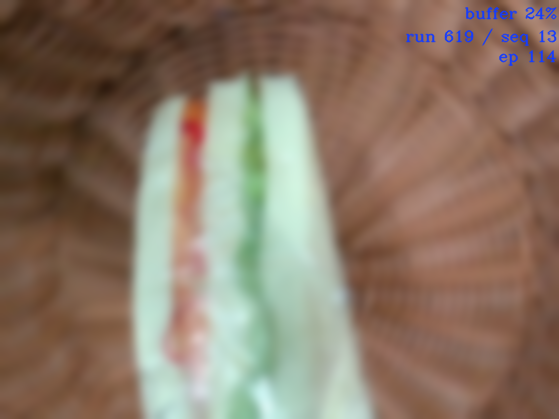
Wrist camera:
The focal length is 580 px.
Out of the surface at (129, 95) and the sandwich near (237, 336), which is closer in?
sandwich near (237, 336)
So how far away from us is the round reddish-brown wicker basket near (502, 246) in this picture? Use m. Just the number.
0.223
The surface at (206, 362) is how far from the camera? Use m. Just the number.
0.126
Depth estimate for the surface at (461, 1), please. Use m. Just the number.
0.184
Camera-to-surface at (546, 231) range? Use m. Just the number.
0.216
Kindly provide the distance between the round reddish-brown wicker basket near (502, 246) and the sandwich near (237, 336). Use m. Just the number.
0.137
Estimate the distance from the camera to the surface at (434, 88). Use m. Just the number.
0.218
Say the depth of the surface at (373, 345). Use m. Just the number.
0.245
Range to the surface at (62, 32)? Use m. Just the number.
0.225
